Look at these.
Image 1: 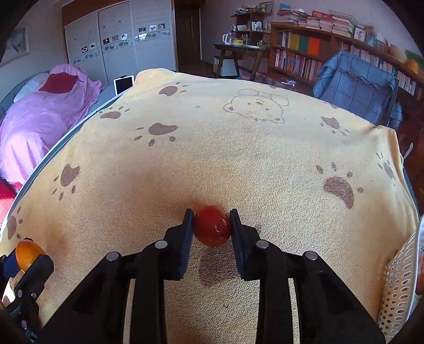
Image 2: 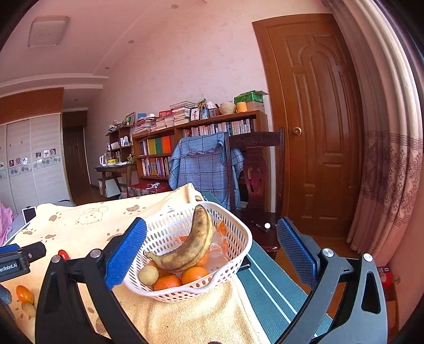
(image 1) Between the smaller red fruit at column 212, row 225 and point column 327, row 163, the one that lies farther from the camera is point column 327, row 163.
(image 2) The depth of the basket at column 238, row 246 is 0.208 m.
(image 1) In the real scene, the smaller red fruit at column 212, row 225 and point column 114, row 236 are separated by 0.094 m, point to point.
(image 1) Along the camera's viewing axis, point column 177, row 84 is 0.321 m out.
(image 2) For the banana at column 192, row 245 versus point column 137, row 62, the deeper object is point column 137, row 62.
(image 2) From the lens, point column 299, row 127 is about 1.147 m away.
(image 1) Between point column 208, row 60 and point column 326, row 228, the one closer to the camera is point column 326, row 228.
